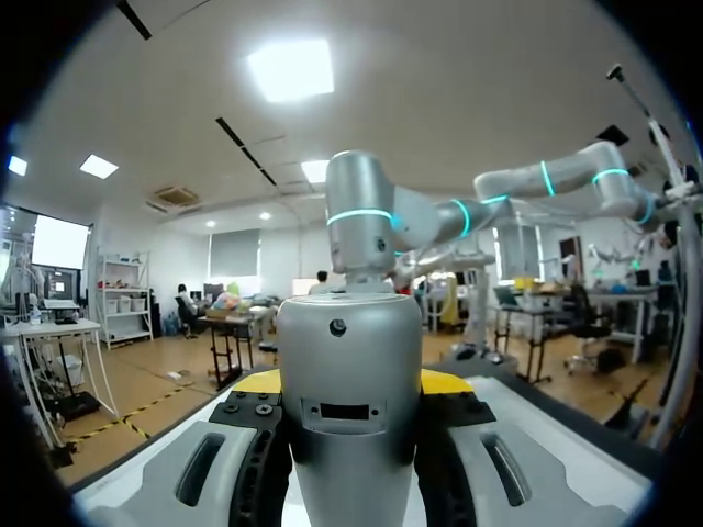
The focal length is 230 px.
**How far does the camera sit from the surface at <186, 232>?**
443 cm

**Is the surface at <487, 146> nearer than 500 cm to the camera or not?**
yes

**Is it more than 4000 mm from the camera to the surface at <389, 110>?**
no

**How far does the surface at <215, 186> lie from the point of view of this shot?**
302 cm

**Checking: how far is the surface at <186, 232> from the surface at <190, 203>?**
144 cm

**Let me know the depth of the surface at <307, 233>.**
491 cm

